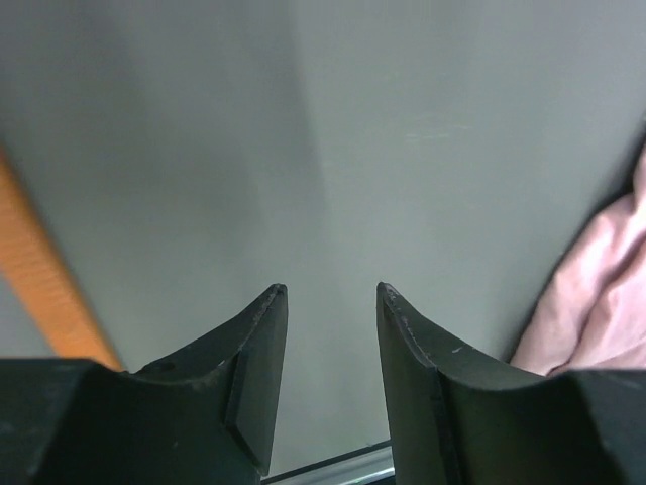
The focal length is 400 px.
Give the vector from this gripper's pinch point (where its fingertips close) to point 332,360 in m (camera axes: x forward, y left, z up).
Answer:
(0.114, -0.002, -0.059)

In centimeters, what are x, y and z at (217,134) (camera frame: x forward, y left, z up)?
(17.9, 5.0, 4.9)

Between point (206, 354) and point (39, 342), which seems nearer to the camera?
point (206, 354)

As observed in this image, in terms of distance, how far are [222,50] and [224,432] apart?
0.495 feet

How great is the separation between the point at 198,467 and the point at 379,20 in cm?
17.8

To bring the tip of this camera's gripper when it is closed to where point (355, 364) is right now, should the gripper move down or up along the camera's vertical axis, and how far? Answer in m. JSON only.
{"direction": "down", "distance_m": 0.064}

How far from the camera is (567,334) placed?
0.950 feet

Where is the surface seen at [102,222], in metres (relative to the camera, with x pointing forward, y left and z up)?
(0.185, 0.107, 0.010)

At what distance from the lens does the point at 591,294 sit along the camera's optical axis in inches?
11.37

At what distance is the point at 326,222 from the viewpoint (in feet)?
0.70

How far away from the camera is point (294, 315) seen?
238 millimetres

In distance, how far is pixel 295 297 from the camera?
23.2 centimetres

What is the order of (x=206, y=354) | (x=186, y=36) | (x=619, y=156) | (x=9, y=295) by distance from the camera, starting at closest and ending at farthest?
(x=206, y=354) < (x=186, y=36) < (x=9, y=295) < (x=619, y=156)

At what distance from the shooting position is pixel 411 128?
199mm

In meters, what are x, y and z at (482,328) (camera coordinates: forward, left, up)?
(0.284, -0.112, -0.062)

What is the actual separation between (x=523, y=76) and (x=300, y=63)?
0.12m

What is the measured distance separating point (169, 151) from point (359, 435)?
0.25 m

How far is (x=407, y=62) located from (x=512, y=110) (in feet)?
0.22

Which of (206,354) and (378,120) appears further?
(378,120)

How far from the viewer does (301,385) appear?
10.53 inches

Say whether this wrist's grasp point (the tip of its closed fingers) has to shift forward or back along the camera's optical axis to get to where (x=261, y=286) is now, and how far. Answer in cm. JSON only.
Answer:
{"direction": "forward", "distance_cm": 7.4}

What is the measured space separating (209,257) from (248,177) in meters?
0.05

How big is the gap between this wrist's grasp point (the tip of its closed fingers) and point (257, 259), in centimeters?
7.6

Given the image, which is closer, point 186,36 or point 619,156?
point 186,36

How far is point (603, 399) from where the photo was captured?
32mm

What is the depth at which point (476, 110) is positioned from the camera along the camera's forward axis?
0.666 ft

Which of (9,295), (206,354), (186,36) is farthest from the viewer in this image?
(9,295)
